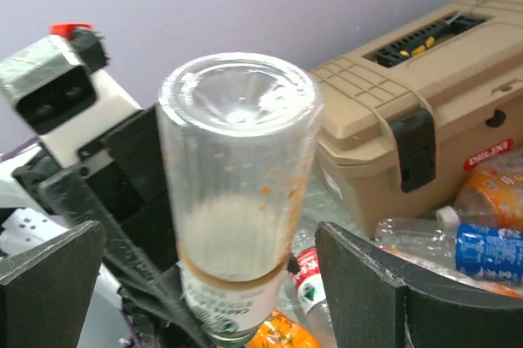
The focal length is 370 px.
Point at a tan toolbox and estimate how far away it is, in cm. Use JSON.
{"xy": [432, 110], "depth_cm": 44.0}
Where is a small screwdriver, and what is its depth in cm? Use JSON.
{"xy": [415, 48], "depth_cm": 53.8}
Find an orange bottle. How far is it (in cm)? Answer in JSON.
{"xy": [284, 344], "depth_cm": 44.1}
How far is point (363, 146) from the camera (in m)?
0.463
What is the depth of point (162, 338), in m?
0.533
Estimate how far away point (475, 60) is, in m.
0.459
